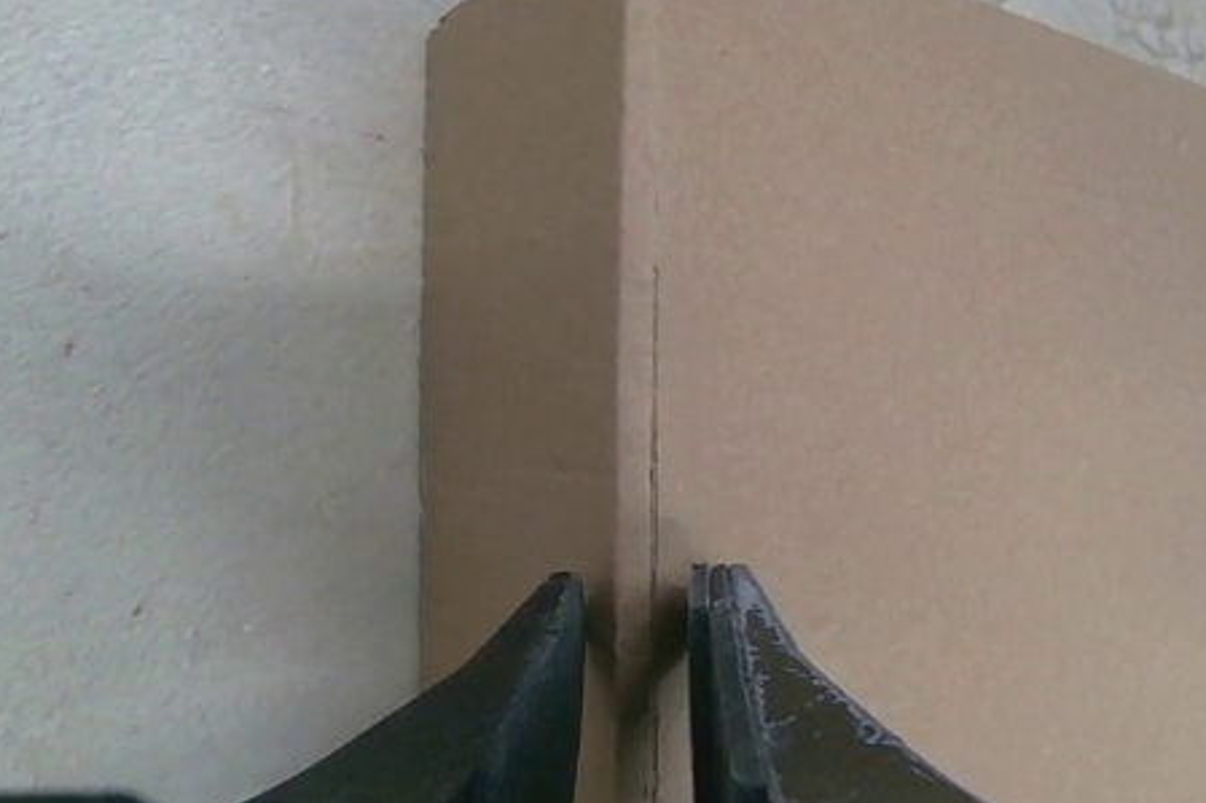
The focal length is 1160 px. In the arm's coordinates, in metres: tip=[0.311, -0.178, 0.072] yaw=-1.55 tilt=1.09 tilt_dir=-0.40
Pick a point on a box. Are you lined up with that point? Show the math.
Box: pixel (1035, 412)
Going straight down, the gripper lands at: (651, 583)
Gap right in the image ≈ 0.081 m
Gap up in the image ≈ 0.026 m
Image right, in the arm's axes = (cos(yaw), sin(yaw)) = (cos(-1.55), sin(-1.55)) = (0.021, -1.000)
Image up, in the arm's axes = (-sin(yaw), cos(yaw)) = (1.000, 0.021)
Move = gap right × image right + gap up × image up = 0.081 × (0.021, -1.000) + 0.026 × (1.000, 0.021) = (0.028, -0.080) m
Target = tip + move = (0.311, -0.178) + (0.028, -0.080) = (0.339, -0.258) m
Length of the move = √(0.028² + (-0.080)²) = 0.085 m
Lined up (within 0.02 m)? 0.085 ≥ 0.02, so no
